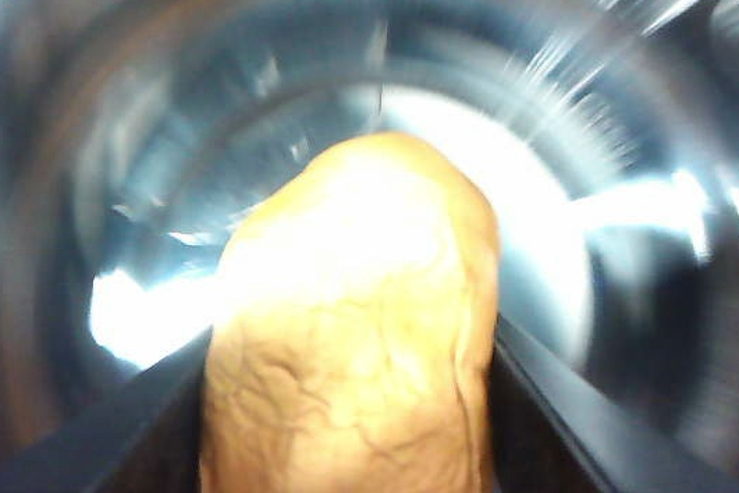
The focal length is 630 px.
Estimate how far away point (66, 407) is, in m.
0.17
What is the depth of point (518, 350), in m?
0.11
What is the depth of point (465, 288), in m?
0.09
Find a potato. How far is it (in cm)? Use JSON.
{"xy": [351, 355], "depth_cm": 8.2}
